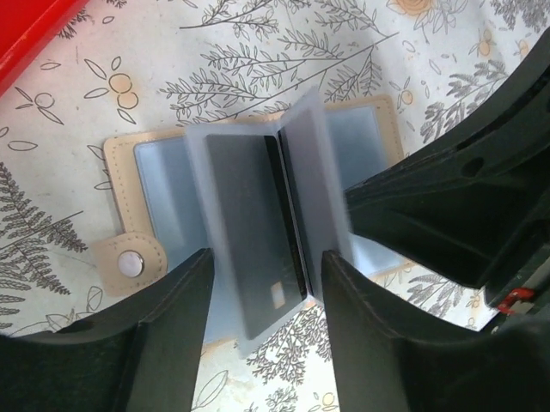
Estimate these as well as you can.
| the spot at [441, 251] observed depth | 0.172 m |
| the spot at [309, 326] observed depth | 0.200 m |
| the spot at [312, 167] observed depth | 0.167 m |
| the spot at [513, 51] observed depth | 0.284 m |
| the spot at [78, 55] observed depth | 0.159 m |
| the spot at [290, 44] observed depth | 0.203 m |
